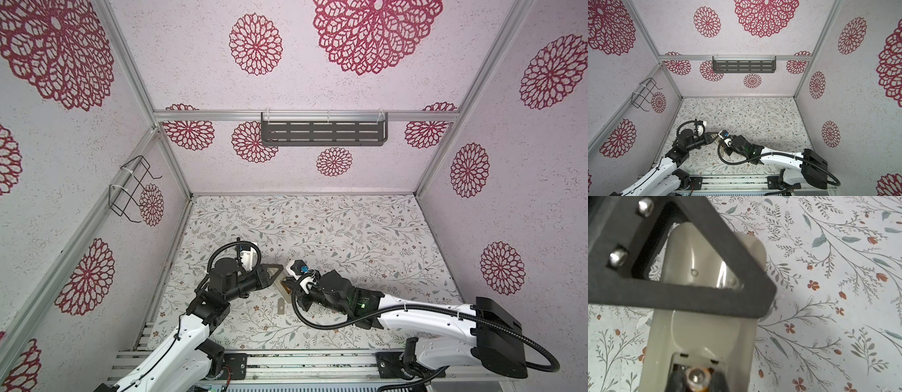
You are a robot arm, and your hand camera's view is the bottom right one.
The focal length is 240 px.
**Question:** Need depth of point (x=604, y=243) from the camera.
**Answer:** approx. 7.7 cm

**Question:** Is the camera closer to point (x=819, y=198) than to the beige plastic remote control at (x=710, y=334)? Return a boolean.
**Answer:** false

**Question:** Hey, which is nearer the camera, point (x=849, y=261) or point (x=707, y=238)?
**Answer:** point (x=707, y=238)

**Question:** Range to point (x=792, y=219)?
**Answer:** approx. 45.9 cm

**Question:** Less than 20 cm from the camera: is that where point (x=698, y=289) is? Return a boolean.
**Answer:** true

**Question:** Report the point-to-point distance between the beige plastic remote control at (x=710, y=334) and point (x=897, y=290).
**Answer:** approx. 37.1 cm

